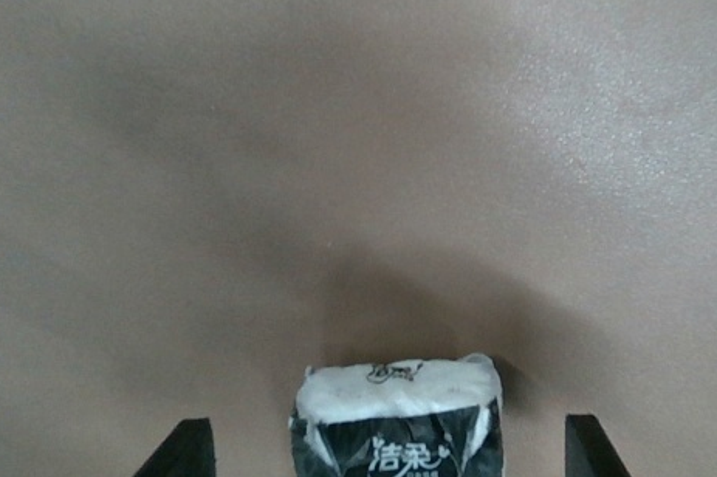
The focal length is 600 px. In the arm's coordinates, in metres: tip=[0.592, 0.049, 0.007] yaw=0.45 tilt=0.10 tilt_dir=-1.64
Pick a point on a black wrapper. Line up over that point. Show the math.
Black wrapper: at (398, 474)
Spot straight below the gripper: (390, 428)
Offset right in the image ≈ 0.005 m
Offset up in the image ≈ 0.003 m
Image right, in the arm's axes = (cos(yaw), sin(yaw)) = (cos(0.45), sin(0.45)) = (0.900, 0.435)
Image up, in the arm's axes = (-sin(yaw), cos(yaw)) = (-0.435, 0.900)
Move = offset right · image right + offset up · image up = 0.005 · (0.900, 0.435) + 0.003 · (-0.435, 0.900) = (0.003, 0.005) m
Target = tip + move = (0.592, 0.049) + (0.003, 0.005) = (0.595, 0.054) m
Length of the move = √(0.003² + 0.005²) = 0.006 m
Lined up before moving (within 0.02 m)? 0.006 < 0.02, so yes
